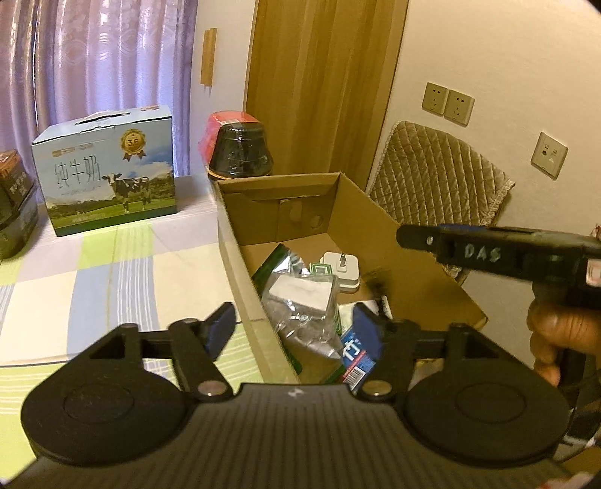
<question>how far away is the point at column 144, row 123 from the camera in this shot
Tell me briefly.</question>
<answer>383 millimetres from the camera.</answer>
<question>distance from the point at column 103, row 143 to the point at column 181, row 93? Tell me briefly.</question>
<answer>About 983 millimetres.</answer>
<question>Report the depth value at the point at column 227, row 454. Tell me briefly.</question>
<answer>Depth: 40 millimetres.</answer>
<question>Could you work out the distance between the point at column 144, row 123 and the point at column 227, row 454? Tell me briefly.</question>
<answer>Approximately 483 millimetres.</answer>
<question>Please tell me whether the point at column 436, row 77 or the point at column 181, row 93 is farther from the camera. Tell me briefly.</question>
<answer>The point at column 181, row 93 is deeper.</answer>
